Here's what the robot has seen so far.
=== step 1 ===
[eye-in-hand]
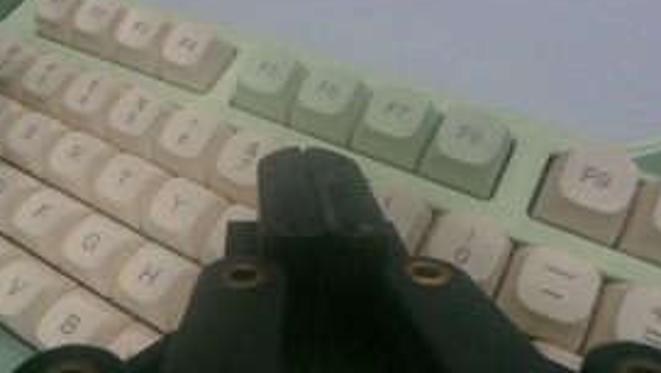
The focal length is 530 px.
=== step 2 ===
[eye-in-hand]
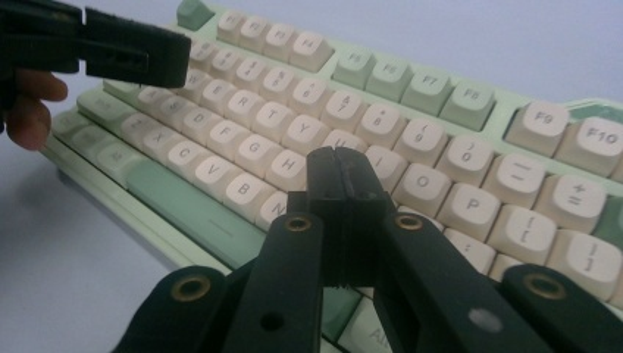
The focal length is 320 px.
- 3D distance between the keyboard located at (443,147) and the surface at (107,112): 16.9 cm
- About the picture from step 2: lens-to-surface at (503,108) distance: 13.9 cm
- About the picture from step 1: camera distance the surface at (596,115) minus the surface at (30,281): 6.5 cm
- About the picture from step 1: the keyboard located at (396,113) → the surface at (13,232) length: 10.5 cm
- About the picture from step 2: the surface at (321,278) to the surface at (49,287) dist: 15.7 cm
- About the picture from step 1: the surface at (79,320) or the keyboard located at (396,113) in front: the surface at (79,320)
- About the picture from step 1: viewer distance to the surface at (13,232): 13.2 cm
